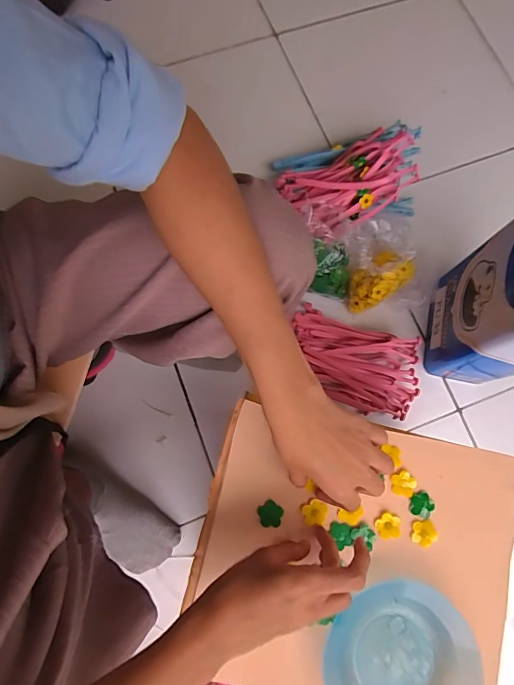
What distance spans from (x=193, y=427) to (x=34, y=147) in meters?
0.482

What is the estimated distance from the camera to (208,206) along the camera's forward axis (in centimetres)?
26.7

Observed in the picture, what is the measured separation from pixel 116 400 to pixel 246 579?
0.406m

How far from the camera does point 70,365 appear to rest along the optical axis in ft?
1.690

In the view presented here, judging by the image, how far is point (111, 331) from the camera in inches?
15.35

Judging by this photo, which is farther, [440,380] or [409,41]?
[409,41]

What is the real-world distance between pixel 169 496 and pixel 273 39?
840 mm

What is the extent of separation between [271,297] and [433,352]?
1.440ft

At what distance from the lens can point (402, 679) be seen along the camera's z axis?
350 millimetres

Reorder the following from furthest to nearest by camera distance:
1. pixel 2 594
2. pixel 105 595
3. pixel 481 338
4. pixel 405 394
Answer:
pixel 405 394, pixel 481 338, pixel 105 595, pixel 2 594

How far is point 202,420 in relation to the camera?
2.082 ft

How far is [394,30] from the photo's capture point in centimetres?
84.6

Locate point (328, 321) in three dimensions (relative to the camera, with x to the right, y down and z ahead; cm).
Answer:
(11.5, -3.4, 65.7)

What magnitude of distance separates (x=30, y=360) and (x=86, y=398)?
0.243 meters

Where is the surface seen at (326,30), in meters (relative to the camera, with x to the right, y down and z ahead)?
(0.146, -0.662, 0.866)

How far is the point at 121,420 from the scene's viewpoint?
2.077 ft

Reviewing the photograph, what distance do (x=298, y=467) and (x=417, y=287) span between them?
46.2 centimetres

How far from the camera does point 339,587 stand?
0.297 metres

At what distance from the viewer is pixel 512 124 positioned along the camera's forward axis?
0.843 meters

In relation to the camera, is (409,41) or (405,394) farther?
(409,41)

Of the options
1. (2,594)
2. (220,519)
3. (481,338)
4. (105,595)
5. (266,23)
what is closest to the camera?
(2,594)

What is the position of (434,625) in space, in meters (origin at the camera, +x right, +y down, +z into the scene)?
(0.154, 0.246, 0.356)

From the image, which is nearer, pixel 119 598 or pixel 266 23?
pixel 119 598
